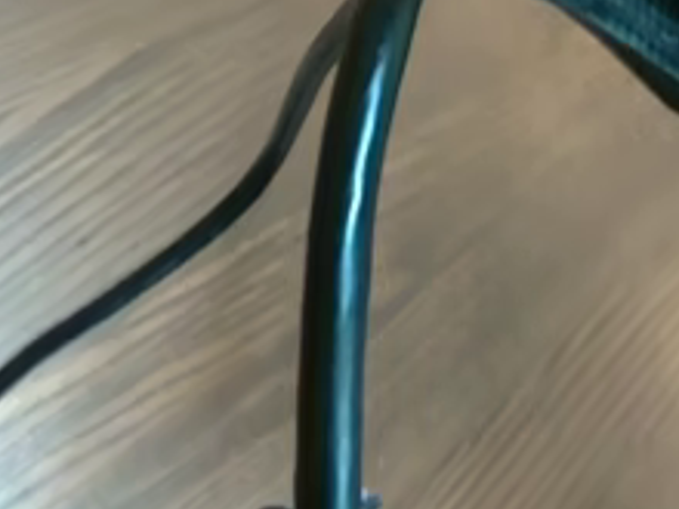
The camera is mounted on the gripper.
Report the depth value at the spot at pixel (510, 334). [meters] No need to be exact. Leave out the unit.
0.62
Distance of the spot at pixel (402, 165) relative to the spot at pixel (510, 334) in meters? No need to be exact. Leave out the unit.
0.12
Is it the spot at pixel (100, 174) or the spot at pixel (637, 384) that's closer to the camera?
spot at pixel (100, 174)
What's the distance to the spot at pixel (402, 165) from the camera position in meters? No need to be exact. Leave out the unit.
0.62
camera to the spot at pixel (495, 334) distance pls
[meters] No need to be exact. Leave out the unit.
0.62
